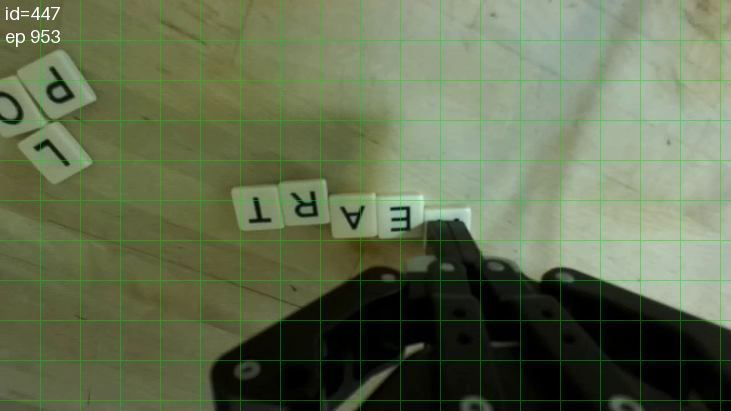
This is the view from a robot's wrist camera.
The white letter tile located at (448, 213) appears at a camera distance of 0.170 meters.
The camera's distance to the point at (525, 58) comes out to 0.146 meters.
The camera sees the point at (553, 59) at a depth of 0.146 meters.
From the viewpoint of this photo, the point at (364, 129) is 0.157 meters away.
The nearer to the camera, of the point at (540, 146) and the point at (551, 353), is the point at (551, 353).
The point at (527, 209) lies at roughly 0.171 meters from the camera.
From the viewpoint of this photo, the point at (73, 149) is 0.157 meters away.
